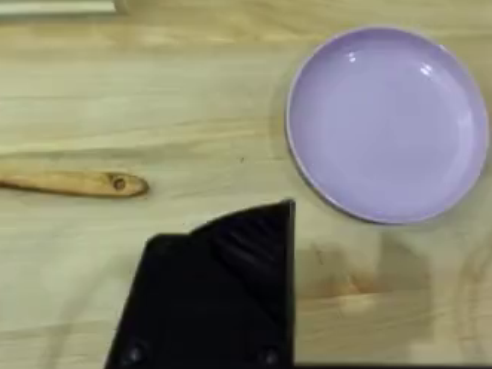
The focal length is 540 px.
- Give me the range from the camera to the plate.
- 480 mm.
- Check whether the width of the plate is under 100 mm.
- No.
